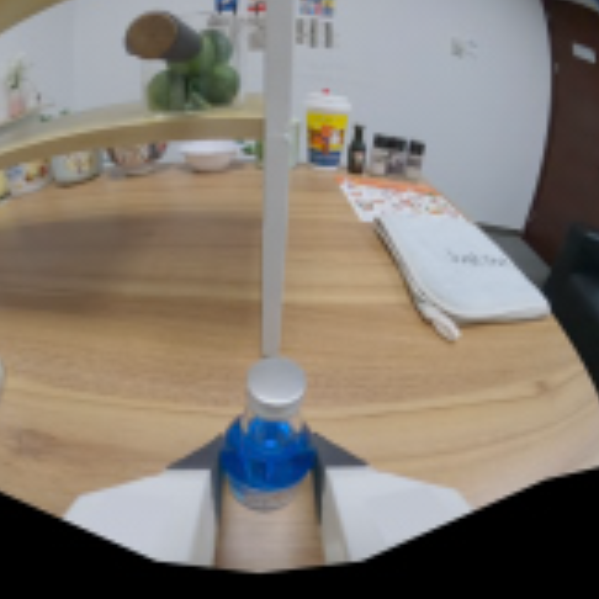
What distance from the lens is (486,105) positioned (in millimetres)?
1692

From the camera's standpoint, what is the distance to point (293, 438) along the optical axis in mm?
110

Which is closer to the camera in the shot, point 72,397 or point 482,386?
point 72,397

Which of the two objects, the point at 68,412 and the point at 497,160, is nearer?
the point at 68,412

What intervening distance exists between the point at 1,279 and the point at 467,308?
49.9 centimetres

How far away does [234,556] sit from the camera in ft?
0.40

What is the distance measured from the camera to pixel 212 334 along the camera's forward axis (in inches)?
9.50

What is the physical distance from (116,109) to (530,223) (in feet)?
10.29

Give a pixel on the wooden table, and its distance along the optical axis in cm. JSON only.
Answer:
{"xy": [179, 301], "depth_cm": 26.6}

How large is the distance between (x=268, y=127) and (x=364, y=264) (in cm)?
23.3

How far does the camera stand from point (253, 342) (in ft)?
0.79

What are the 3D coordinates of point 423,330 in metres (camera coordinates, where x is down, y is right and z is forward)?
(0.028, 0.108, 0.267)

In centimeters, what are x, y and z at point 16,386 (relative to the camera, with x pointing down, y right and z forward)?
(7.1, -21.0, 16.7)

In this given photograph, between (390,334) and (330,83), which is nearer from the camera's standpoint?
(390,334)

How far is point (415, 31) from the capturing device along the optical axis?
1.37m

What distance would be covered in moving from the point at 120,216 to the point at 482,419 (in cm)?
47.2

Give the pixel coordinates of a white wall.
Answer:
(438,35)

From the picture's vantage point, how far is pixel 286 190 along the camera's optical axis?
0.15m

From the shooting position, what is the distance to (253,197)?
456mm
